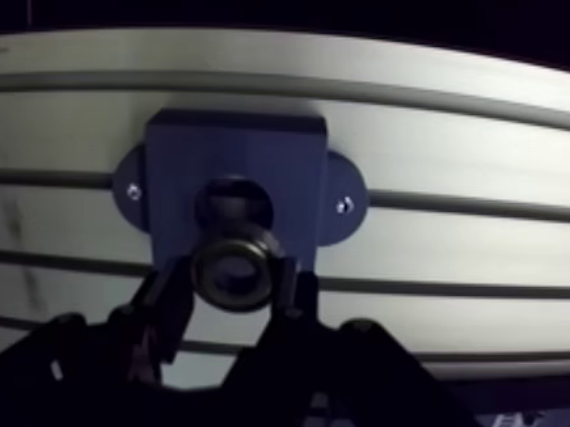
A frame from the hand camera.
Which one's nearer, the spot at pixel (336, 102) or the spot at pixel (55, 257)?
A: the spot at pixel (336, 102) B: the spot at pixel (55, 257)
A

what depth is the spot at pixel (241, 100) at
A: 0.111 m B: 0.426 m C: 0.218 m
C

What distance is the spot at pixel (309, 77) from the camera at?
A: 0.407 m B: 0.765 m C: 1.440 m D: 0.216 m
D

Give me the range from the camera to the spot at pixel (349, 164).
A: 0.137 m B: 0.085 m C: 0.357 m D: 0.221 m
D

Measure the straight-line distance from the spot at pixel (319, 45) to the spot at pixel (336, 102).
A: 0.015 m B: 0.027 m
B

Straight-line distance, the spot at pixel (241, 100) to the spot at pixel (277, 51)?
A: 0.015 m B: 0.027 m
B

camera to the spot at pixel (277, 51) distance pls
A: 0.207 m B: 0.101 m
A

